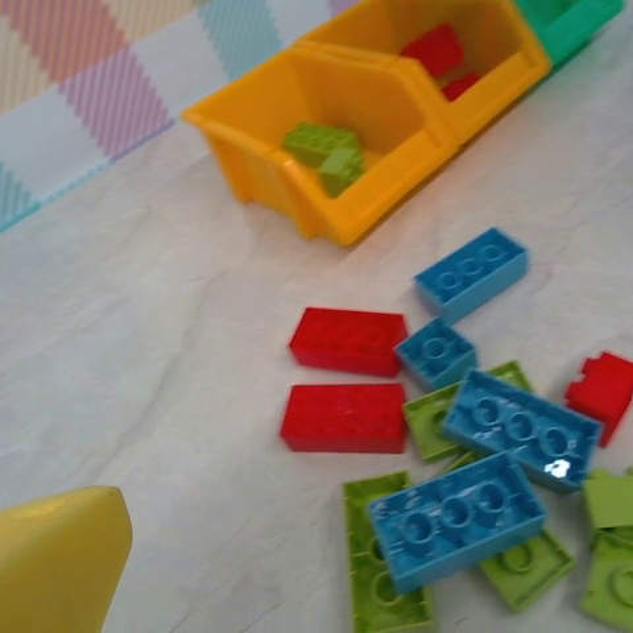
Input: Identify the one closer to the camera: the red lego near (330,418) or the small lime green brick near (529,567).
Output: small lime green brick
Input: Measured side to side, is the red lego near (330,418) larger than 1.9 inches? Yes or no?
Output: no
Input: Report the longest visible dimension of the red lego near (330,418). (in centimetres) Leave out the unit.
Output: 6.3
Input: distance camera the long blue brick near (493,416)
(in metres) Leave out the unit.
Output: 0.238
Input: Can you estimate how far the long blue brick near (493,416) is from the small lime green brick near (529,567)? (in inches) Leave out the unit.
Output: 2.5
